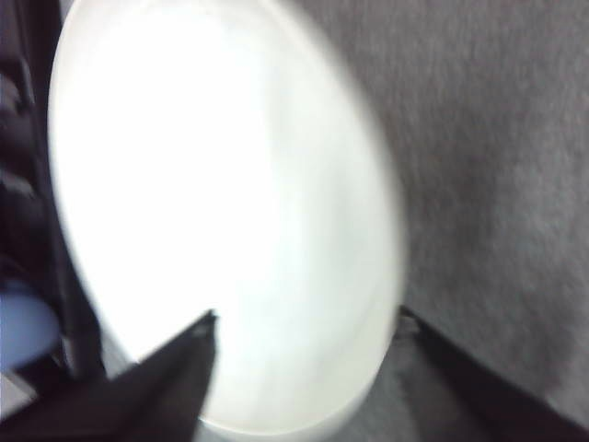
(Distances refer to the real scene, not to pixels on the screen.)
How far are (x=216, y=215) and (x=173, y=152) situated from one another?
3.9 cm

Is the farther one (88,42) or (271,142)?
(88,42)

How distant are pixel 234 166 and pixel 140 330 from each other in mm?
117

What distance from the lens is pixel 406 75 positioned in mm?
138

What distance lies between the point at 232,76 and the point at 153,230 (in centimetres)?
10.2

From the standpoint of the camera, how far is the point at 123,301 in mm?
240

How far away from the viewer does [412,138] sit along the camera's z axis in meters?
0.141

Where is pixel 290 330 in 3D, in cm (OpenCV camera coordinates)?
(-0.7, 4.9, 18.8)

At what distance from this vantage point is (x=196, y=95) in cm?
18.7

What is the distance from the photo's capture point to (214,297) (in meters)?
0.215

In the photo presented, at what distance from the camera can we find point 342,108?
5.92 inches

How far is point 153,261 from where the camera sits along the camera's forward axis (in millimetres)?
235

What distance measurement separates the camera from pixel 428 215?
0.144 meters

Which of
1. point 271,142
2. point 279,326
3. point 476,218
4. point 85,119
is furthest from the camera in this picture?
point 85,119

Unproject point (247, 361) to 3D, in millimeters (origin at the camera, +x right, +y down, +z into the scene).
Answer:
(-29, 69, 206)

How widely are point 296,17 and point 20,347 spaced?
22.3cm

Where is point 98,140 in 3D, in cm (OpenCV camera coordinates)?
(-11.2, -4.3, 22.6)

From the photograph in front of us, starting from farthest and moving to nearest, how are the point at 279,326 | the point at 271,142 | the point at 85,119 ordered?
the point at 85,119 > the point at 279,326 > the point at 271,142

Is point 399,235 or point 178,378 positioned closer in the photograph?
point 178,378

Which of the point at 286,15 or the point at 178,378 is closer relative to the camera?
the point at 178,378

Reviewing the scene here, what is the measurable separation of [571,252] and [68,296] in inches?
10.86

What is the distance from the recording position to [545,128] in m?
0.119

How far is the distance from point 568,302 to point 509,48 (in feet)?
0.252
